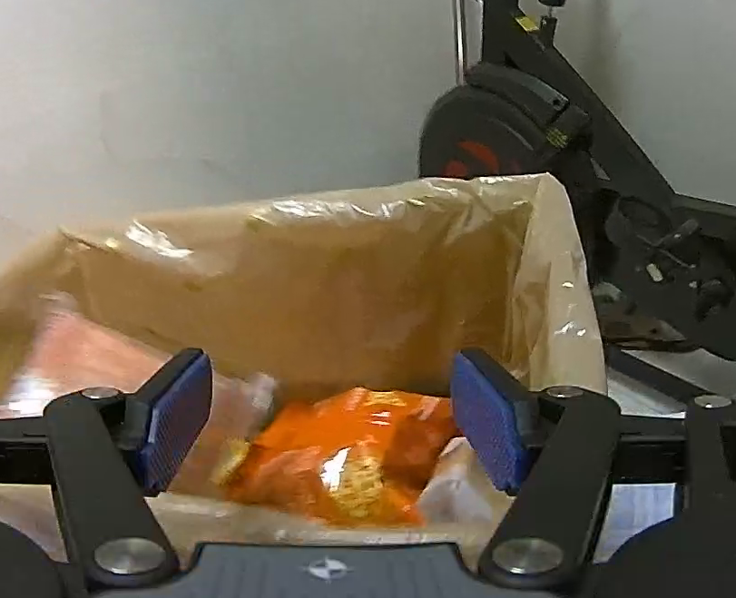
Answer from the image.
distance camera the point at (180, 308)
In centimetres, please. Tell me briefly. From where the picture was taken, the point at (180, 308) is about 37.6 centimetres away.
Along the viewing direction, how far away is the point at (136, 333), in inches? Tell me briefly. Along the camera's viewing axis, the point at (136, 333) is 15.7 inches out.
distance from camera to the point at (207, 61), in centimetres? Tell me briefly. The distance between the lens and the point at (207, 61) is 116.2 centimetres.
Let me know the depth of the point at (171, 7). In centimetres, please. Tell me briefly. In camera coordinates, the point at (171, 7) has a depth of 109.0 centimetres.
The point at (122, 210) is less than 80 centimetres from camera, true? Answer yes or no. no
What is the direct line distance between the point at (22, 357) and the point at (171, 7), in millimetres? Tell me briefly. distance from the point at (22, 357) to the point at (171, 7) is roughly 946 millimetres
